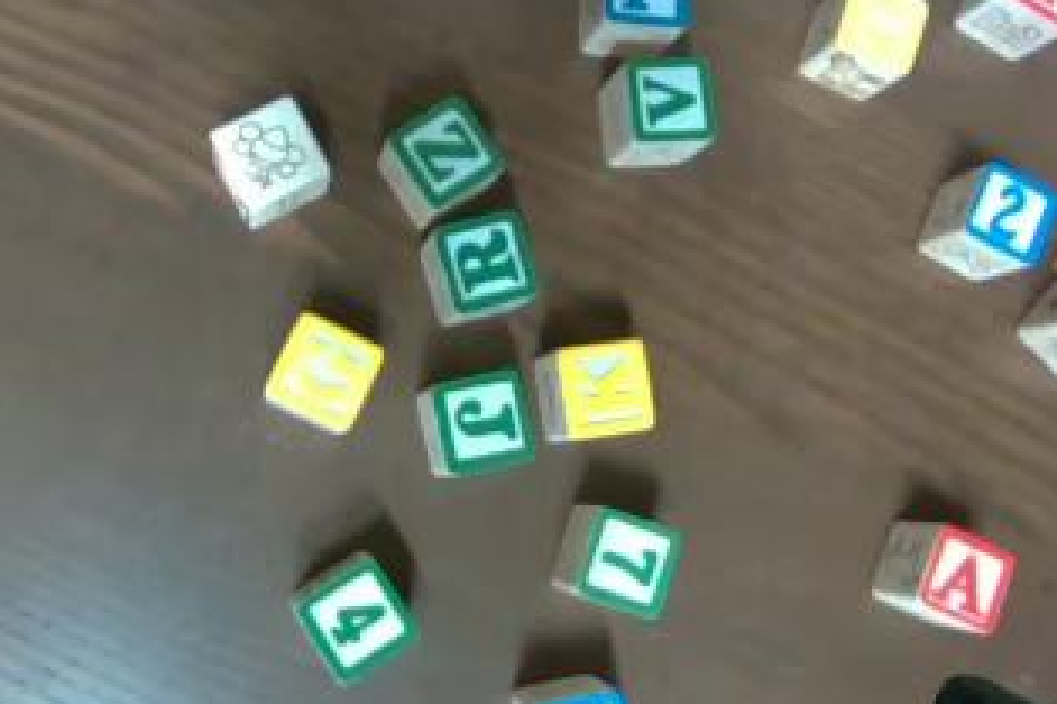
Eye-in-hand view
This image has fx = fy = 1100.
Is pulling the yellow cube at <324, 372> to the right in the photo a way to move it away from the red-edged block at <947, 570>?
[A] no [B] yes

A

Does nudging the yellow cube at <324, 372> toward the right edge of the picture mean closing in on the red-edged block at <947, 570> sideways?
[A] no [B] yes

B

